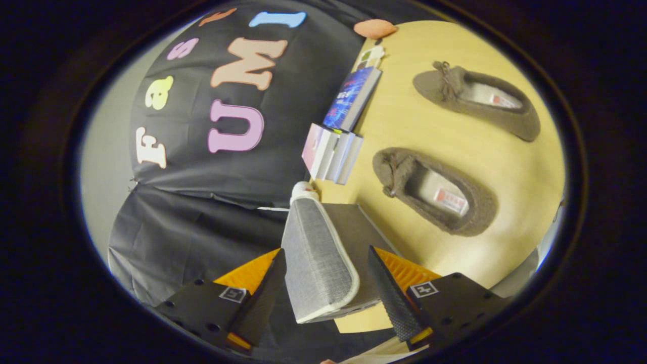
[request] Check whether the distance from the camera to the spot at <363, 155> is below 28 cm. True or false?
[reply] false
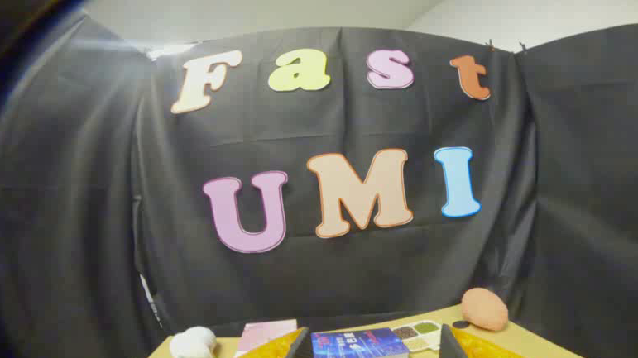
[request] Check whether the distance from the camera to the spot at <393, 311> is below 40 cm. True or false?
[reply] false
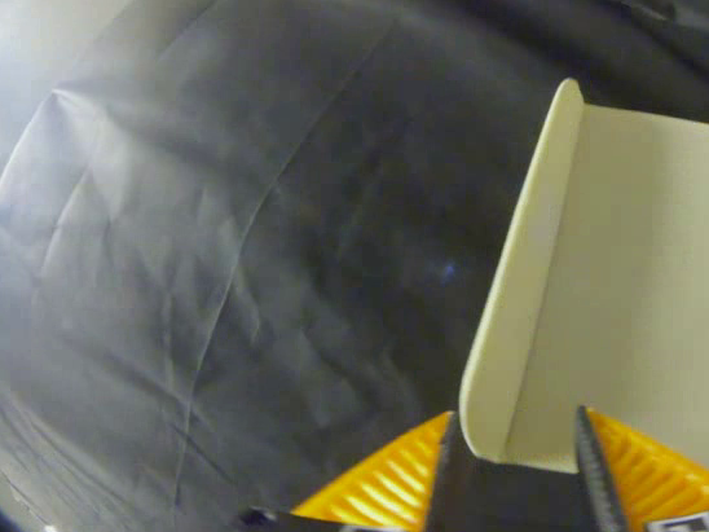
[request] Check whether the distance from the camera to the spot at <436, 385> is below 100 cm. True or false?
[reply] true
